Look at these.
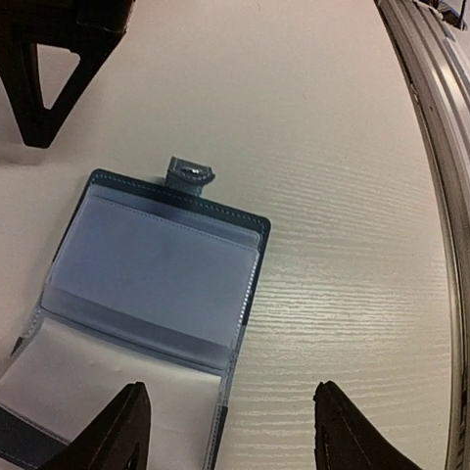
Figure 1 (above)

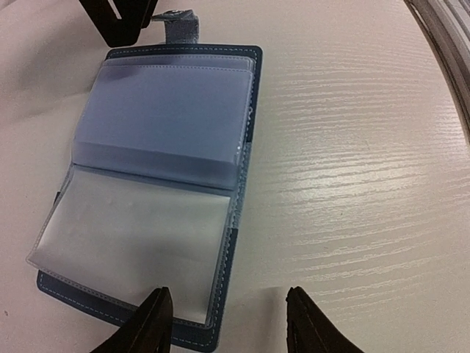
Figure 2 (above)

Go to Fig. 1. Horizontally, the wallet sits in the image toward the left.
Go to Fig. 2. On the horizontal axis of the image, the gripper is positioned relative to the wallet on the right.
